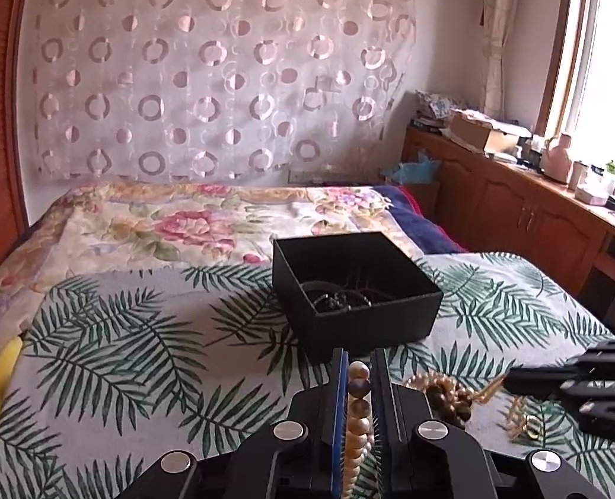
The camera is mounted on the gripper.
### how far away is the point at (182, 10) from the camera in this shot
159 cm

### What depth does the camera see the point at (502, 134) at?
163 cm

### Depth order question: does the point at (443, 92) come after the point at (399, 201) going away from the camera?
yep

### Which is nearer to us in this shot, the point at (569, 351) or the point at (124, 229)?
the point at (569, 351)

### Find the distance between the point at (506, 37) and the camera.
174 cm

